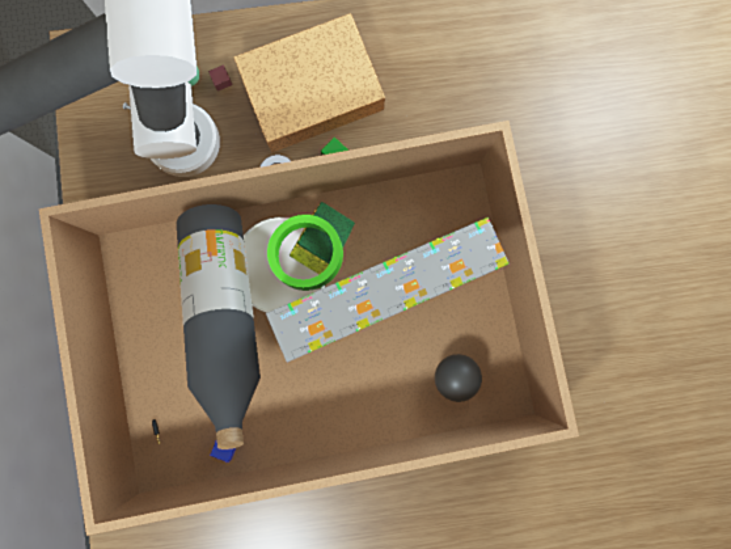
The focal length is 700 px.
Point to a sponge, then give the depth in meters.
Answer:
(318, 241), 0.929 meters

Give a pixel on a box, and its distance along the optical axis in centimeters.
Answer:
(311,83), 100.4 centimeters

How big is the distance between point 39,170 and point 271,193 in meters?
0.923

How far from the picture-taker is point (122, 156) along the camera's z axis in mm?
1051

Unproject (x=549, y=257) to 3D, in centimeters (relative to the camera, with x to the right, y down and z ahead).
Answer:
(27.4, -2.5, 103.9)

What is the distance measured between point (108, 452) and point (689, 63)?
39.93 inches

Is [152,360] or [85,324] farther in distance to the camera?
[152,360]

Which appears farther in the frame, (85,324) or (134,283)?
(134,283)

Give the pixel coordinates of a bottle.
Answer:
(218, 317)

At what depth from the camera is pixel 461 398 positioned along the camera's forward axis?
96.6cm

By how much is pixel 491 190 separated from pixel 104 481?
0.651 meters

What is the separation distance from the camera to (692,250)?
1041 mm

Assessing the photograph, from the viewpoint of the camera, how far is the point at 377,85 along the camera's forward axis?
3.294 ft

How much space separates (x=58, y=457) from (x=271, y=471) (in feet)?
2.702

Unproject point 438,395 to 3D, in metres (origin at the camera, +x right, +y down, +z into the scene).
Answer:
(0.106, 0.175, 1.017)

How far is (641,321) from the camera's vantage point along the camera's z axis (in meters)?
1.031

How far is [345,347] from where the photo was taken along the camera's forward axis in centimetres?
102.3

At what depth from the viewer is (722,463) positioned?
39.88 inches

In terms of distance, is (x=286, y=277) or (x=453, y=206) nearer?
(x=286, y=277)

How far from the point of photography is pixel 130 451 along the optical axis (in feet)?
3.282
